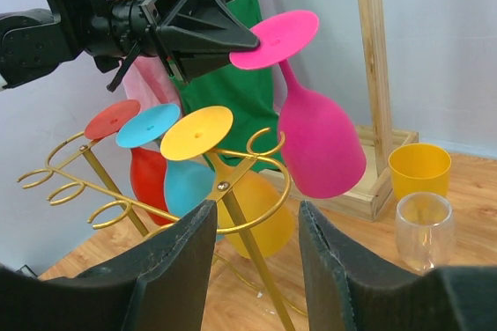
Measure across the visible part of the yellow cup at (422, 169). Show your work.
Actual span ≈ 8.1 cm
Opposite edges: (391, 173), (449, 167)
Span in the image = sqrt((449 - 391)^2 + (173 - 167)^2) = 58 px
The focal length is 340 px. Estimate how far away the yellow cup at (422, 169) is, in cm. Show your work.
Distance from the camera = focal length * actual span / span in the image = 340 * 8.1 / 58 = 47.5 cm
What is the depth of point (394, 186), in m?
0.500
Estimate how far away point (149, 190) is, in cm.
44.7
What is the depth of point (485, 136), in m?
0.690
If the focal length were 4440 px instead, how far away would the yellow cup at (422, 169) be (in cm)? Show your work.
Distance from the camera = focal length * actual span / span in the image = 4440 * 8.1 / 58 = 620.1 cm
